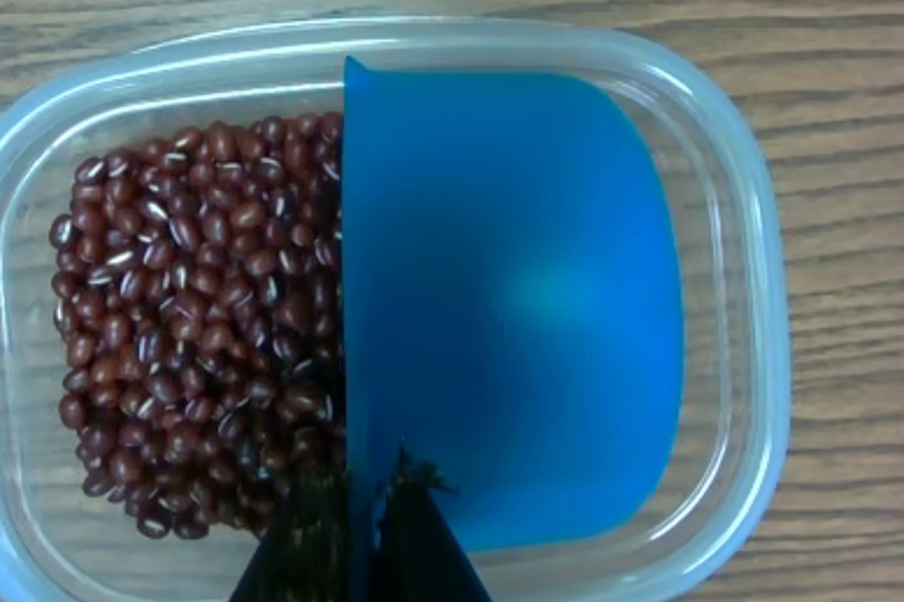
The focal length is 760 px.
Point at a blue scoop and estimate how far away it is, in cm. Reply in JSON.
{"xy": [512, 273], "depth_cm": 11.9}
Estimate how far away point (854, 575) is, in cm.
23.0
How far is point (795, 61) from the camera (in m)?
0.224
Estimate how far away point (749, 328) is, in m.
0.150
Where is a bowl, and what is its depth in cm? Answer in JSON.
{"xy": [119, 593], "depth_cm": 14.3}
